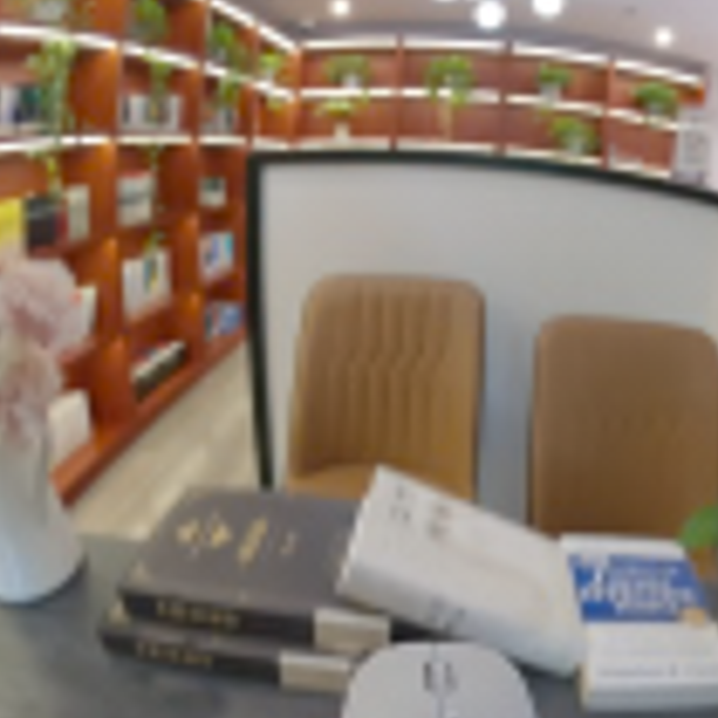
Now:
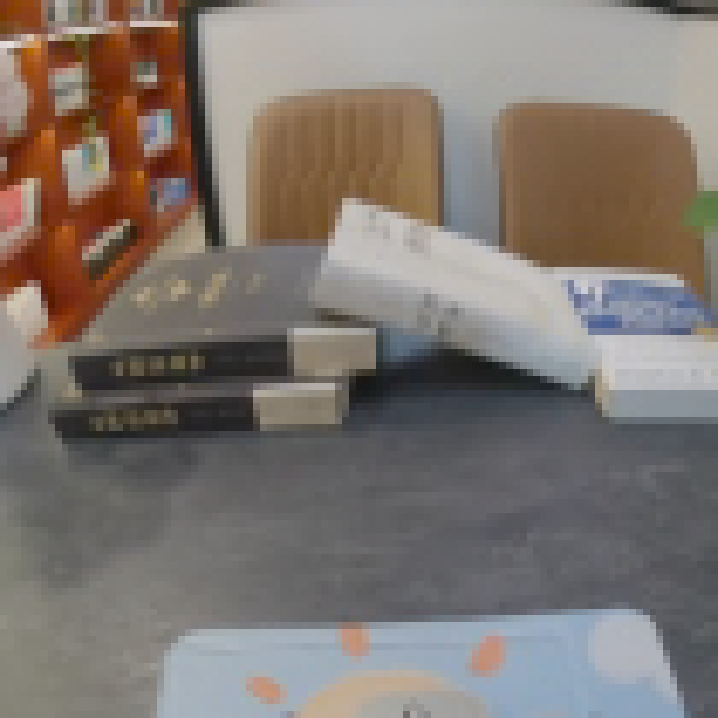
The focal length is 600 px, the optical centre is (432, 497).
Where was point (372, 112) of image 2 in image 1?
[421, 303]
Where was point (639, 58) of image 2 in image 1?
[682, 256]
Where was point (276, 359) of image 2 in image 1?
[302, 631]
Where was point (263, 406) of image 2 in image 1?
[287, 669]
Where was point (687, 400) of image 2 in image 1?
[659, 693]
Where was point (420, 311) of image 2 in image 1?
[430, 611]
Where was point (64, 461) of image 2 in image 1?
[108, 673]
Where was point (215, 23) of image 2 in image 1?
[279, 183]
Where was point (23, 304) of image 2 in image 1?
[70, 411]
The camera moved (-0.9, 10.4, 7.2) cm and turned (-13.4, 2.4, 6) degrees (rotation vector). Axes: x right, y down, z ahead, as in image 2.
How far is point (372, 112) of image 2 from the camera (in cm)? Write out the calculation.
In image 1: (421, 303)
Lens distortion: too large to triangulate
Depth by eye ≈ 105.5 cm
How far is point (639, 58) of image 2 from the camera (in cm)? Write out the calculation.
In image 1: (682, 256)
Lens distortion: too large to triangulate
Depth by eye ≈ 103.3 cm
